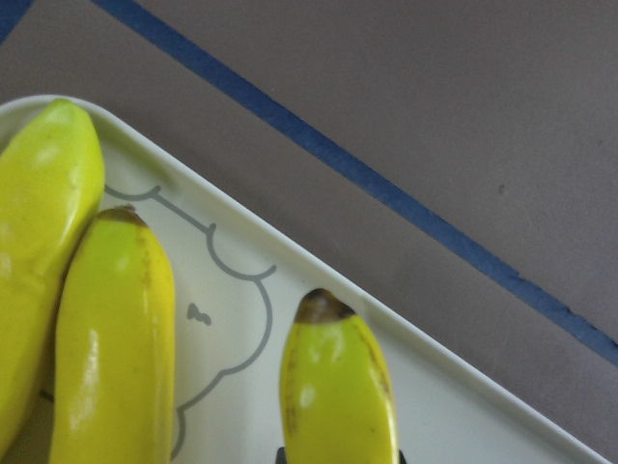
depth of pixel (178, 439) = 0.17 meters
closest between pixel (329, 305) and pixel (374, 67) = Pixel (329, 305)
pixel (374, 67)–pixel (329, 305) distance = 0.11 meters
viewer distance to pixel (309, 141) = 0.19 meters
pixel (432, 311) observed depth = 0.20 meters
